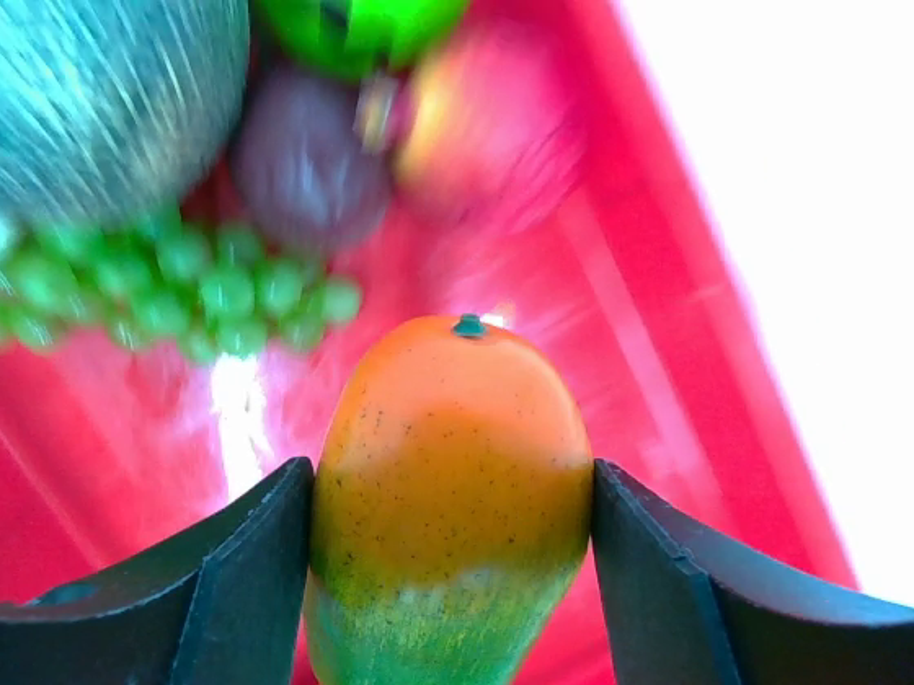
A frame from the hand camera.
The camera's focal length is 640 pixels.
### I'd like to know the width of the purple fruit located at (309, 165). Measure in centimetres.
5.1 centimetres

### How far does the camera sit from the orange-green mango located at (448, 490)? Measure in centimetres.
11.9 centimetres

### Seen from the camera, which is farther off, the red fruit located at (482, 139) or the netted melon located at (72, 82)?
the red fruit

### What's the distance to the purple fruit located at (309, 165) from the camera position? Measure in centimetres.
20.3 centimetres

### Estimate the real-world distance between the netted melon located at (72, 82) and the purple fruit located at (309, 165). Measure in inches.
3.0 inches

